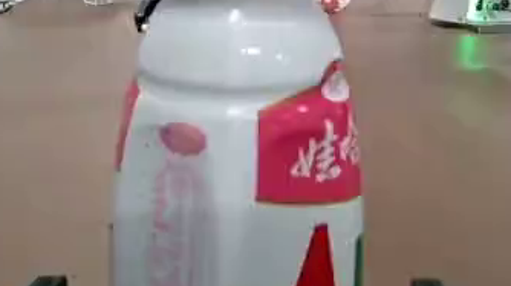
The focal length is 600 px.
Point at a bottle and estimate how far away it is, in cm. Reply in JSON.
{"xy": [236, 219], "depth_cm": 12.0}
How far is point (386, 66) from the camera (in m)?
0.845
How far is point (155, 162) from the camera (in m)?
0.123
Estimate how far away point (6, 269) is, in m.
0.334
